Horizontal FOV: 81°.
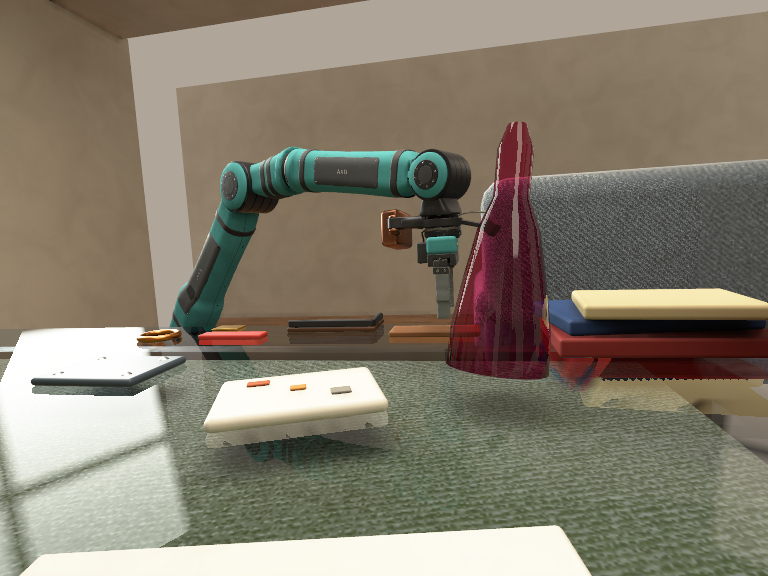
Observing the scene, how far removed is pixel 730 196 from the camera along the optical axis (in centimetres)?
136.2

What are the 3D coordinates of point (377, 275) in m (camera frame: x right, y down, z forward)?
(-0.080, -0.154, 5.594)

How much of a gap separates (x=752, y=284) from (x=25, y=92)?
4.529 meters

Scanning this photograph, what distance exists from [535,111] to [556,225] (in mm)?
4124

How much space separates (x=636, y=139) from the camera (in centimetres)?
486.5

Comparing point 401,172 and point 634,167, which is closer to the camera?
point 401,172

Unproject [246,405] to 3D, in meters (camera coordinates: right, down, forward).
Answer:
(-0.140, 0.119, 0.460)

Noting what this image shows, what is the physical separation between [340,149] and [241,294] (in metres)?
2.277

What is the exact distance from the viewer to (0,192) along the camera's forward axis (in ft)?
10.436

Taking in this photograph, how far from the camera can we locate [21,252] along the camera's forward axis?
3316 millimetres

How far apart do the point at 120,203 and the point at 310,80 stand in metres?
2.630

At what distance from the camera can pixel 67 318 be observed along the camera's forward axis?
3.674 meters

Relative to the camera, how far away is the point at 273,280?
19.256 ft

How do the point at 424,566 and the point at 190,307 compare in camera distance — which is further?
the point at 190,307

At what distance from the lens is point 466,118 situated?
5.175 m

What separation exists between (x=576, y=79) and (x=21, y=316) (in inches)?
219.26

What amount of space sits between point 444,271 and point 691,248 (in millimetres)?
1094

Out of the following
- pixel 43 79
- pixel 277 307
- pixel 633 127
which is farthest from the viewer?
pixel 277 307

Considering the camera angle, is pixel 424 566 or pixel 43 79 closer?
pixel 424 566

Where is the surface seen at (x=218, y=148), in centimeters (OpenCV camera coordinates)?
(-211.9, -178.6, 580.2)

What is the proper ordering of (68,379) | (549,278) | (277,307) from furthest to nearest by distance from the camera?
1. (277,307)
2. (549,278)
3. (68,379)

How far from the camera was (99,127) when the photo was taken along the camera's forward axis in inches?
159.23

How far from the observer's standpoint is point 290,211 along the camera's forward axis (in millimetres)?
5714
